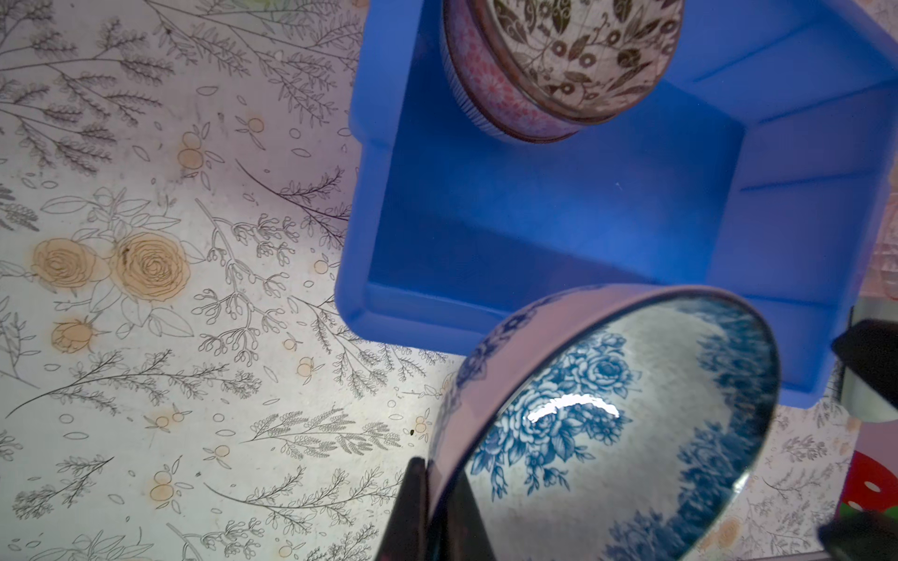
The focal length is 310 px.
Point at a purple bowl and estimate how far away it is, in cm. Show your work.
Position in the image: (485, 92)
Endpoints: (446, 71), (664, 71)
Span in pixels = 664 - 446 = 218 px
Physical span ≈ 10.9 cm
Depth = focal length × physical span / span in pixels = 310 × 10.9 / 218 = 15.5 cm
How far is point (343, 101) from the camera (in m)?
0.21
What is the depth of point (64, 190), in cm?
17.5
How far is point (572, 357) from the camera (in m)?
0.13
